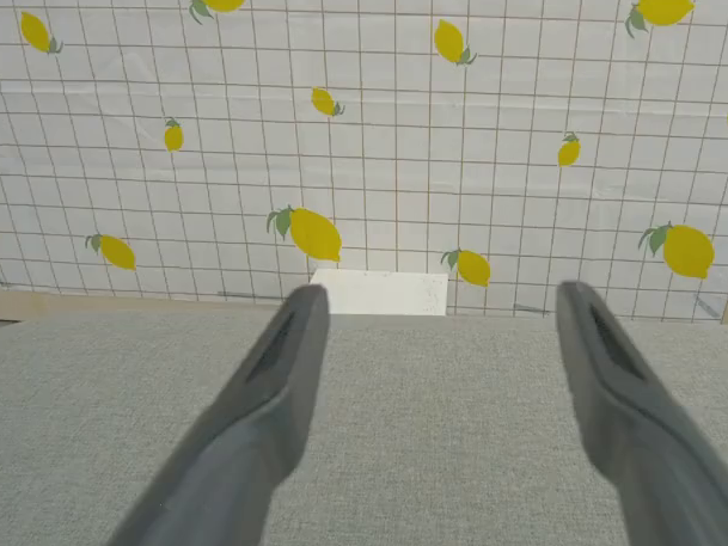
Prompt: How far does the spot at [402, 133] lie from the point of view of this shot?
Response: 33.5in

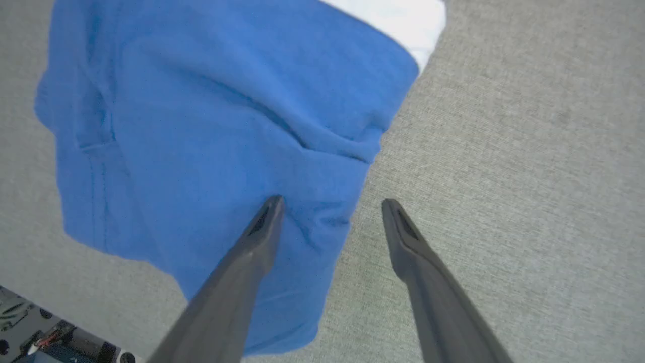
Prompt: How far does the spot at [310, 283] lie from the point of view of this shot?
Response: 4.3in

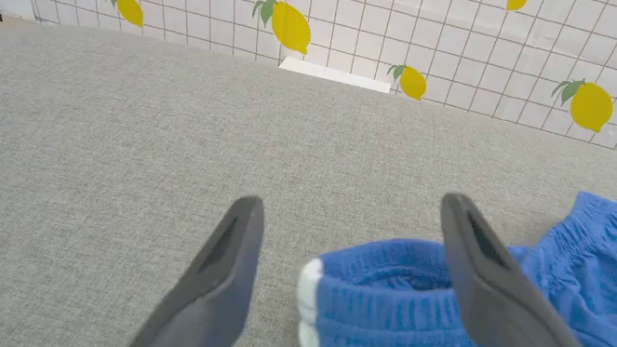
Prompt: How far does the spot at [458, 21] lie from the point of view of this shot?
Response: 31.4in

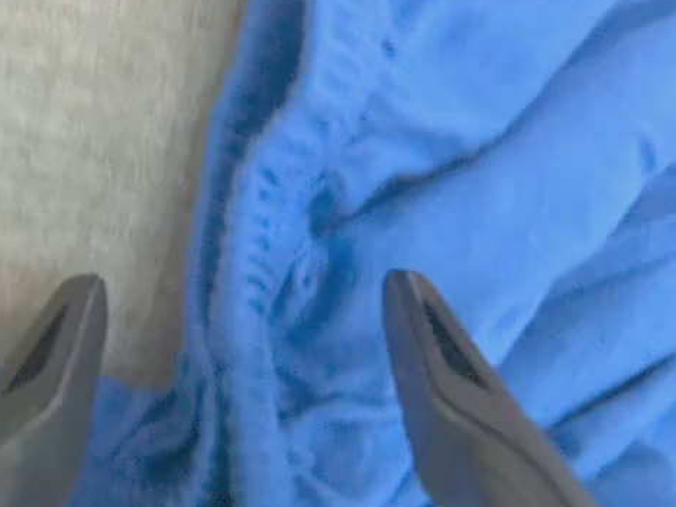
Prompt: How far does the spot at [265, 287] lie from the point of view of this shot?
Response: 4.5in

